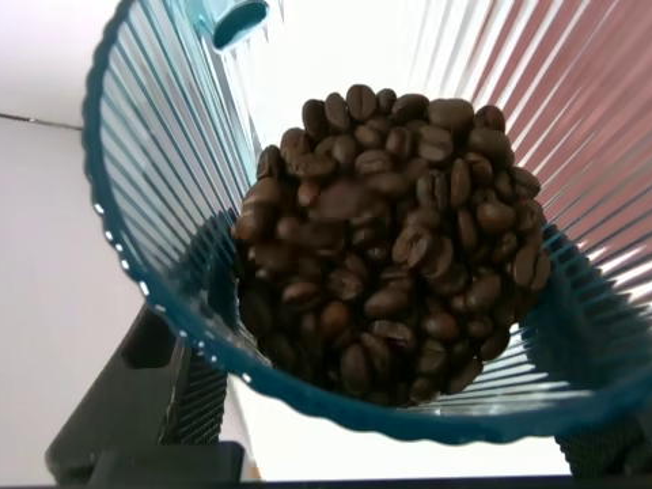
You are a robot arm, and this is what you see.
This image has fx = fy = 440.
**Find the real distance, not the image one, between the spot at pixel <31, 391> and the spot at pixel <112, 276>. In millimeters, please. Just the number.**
122

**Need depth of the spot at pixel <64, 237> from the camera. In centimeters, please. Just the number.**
42.1

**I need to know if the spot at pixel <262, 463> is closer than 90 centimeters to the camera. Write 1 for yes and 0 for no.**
1

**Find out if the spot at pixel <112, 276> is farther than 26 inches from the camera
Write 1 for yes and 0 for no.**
0

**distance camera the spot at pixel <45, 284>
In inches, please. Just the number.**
15.3

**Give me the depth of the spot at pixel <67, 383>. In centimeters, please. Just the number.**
35.6

